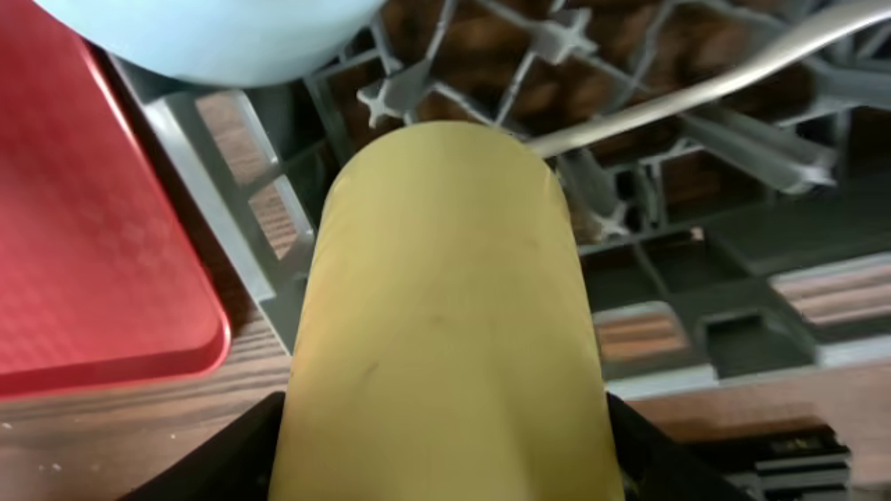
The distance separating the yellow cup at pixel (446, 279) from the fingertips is 3.3 cm.
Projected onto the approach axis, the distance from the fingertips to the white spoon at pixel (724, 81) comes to 8.5 cm.
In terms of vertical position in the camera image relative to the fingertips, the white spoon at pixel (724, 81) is further up.
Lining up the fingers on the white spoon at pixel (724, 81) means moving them 9.2 cm to the right and 6.0 cm up.
